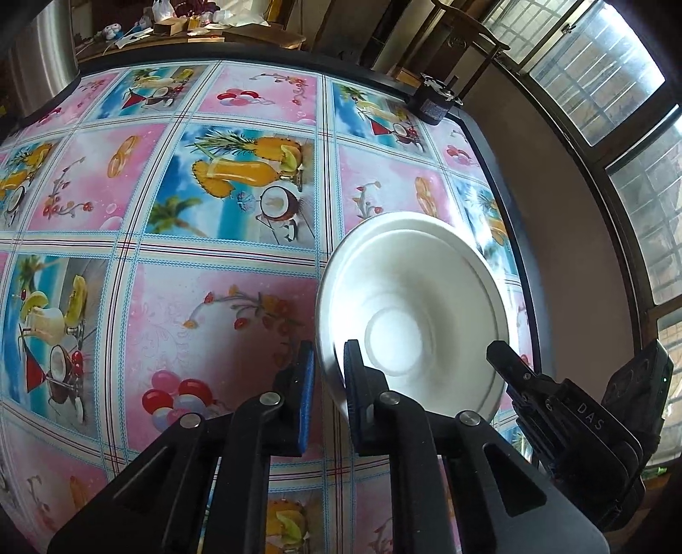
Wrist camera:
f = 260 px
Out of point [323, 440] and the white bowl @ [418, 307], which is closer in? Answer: point [323, 440]
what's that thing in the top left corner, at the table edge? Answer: a shiny metal cylinder with a dark base
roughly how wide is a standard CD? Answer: A standard CD is 12 cm across.
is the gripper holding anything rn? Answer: It doesn't look like it's gripping anything; the jaws are open, on either side of the white bowl's left rim.
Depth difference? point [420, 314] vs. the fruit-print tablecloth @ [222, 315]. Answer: 1.3 inches
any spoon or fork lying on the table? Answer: No, I don't see a spoon or fork on the table.
